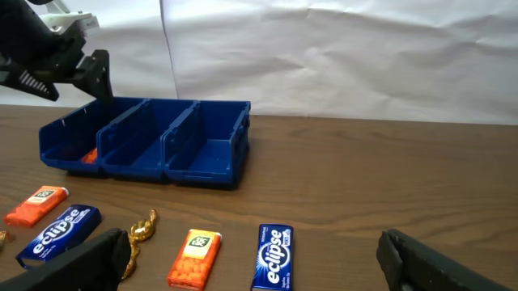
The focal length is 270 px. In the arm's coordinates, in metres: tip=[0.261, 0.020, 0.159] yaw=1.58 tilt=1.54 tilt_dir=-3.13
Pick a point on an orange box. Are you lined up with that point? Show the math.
Orange box: at (191, 267)
Spot straight below the gripper: below the image
Error right in the image: about -0.071 m
Error up in the image: about 0.095 m
Image right, in the arm's axes = (cos(yaw), sin(yaw)) = (cos(1.58), sin(1.58)) = (-0.009, 1.000)
Image up, in the arm's axes = (-sin(yaw), cos(yaw)) = (-1.000, -0.009)
Move = error right * image right + error up * image up = -0.071 * (-0.009, 1.000) + 0.095 * (-1.000, -0.009) = (-0.094, -0.072) m
New position = tip + move = (0.261, 0.020) + (-0.094, -0.072) = (0.167, -0.052) m
Length of the move = sqrt((-0.094)^2 + (-0.072)^2) = 0.118 m
Lined up (within 0.02 m)? 0.118 >= 0.02, so no
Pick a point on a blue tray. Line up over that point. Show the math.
Blue tray: at (163, 138)
Spot straight below the gripper: below the image
Error right in the image: about -0.138 m
Error up in the image: about 0.251 m
Image right, in the arm's axes = (cos(yaw), sin(yaw)) = (cos(1.58), sin(1.58)) = (-0.009, 1.000)
Image up, in the arm's axes = (-sin(yaw), cos(yaw)) = (-1.000, -0.009)
Move = error right * image right + error up * image up = -0.138 * (-0.009, 1.000) + 0.251 * (-1.000, -0.009) = (-0.250, -0.140) m
New position = tip + move = (0.261, 0.020) + (-0.250, -0.140) = (0.011, -0.120) m
Length of the move = sqrt((-0.250)^2 + (-0.140)^2) = 0.287 m
Lined up already (within 0.02 m)? 0.287 >= 0.02, so no
